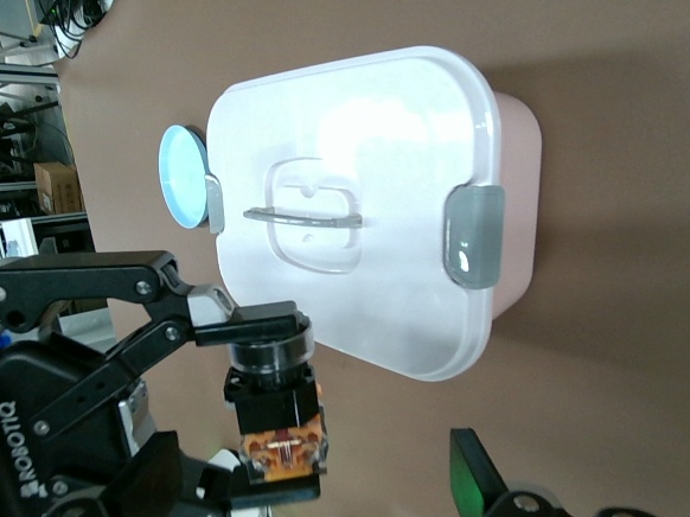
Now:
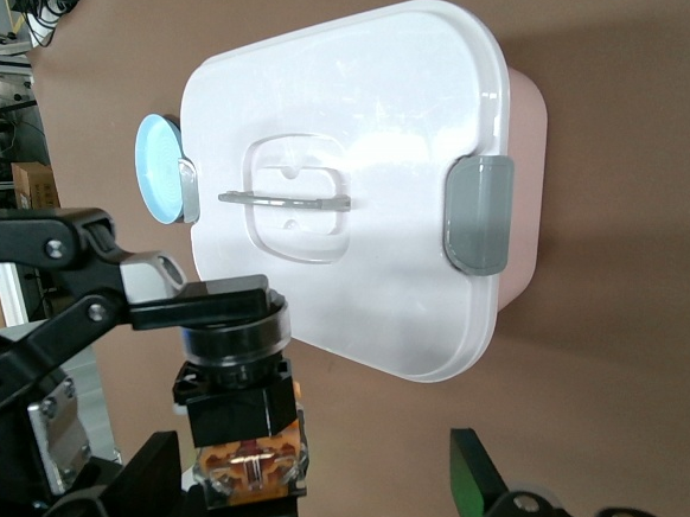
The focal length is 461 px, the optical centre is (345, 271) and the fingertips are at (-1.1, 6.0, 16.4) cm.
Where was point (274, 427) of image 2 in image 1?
[302, 420]
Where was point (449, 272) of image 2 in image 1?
[449, 285]
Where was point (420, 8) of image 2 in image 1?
[422, 55]
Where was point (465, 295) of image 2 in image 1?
[462, 306]
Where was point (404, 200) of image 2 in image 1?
[410, 221]
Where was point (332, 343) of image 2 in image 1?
[346, 344]
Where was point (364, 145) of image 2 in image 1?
[374, 171]
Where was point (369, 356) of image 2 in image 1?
[379, 357]
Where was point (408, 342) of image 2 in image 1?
[413, 345]
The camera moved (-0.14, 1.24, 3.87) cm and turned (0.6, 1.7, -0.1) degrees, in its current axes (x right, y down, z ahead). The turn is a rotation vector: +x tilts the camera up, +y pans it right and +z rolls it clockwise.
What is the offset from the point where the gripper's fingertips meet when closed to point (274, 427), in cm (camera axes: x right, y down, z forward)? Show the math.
In image 1: (302, 420)
Lens distortion: small, but the point shifts too little to triangulate reliably
Depth ≈ 13.6 cm
Right of the camera = (x − centre x) × depth ÷ focal length = (274 − 345) × 13.6 ÷ 461 = -2.1 cm
Down from the camera = (y − centre y) × depth ÷ focal length = (427 − 271) × 13.6 ÷ 461 = 4.6 cm
From the fingertips = (right, down, depth) − fingertips = (-2.1, 4.6, 13.6) − (-1.1, 6.0, 16.4) = (-1.0, -1.4, -2.8) cm
Is that point where the fingertips would close? maybe
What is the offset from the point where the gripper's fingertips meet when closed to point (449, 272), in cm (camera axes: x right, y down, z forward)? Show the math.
In image 1: (449, 285)
Lens distortion: small
Without the rotation = (449, 285) rotated by (-0.6, -1.7, 0.1) degrees = (435, 290)
Disparity in y = 290 − 272 = 18 px
Pixels from centre = 290 − 271 = 19 px
Depth = (focal length × move down − pixels from centre × move ahead) ÷ disparity = (461 × 1.24 − 19 × 3.87) ÷ 18 = (571.64 − 73.53) ÷ 18 = 498.11 ÷ 18 = 27.7 cm
Right of the camera = (x − centre x) × depth ÷ focal length = (449 − 345) × 27.7 ÷ 461 = 6.2 cm
Down from the camera = (y − centre y) × depth ÷ focal length = (272 − 271) × 27.7 ÷ 461 = 0.1 cm
From the fingertips = (right, down, depth) − fingertips = (6.2, 0.1, 27.7) − (-1.1, 6.0, 16.4) = (7.3, -5.9, 11.3) cm
Is that point where the fingertips would close? no
